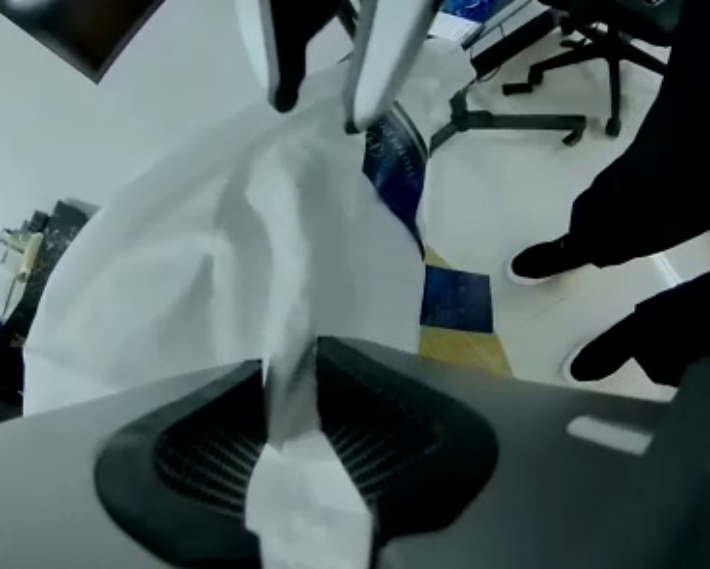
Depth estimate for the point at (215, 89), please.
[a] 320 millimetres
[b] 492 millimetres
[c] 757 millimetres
[c] 757 millimetres
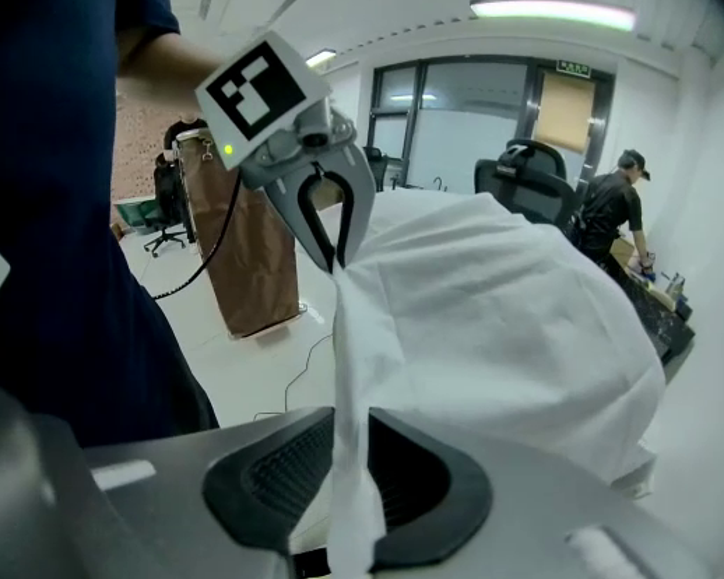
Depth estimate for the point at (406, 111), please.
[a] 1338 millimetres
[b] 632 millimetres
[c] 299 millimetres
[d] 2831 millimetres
[d] 2831 millimetres
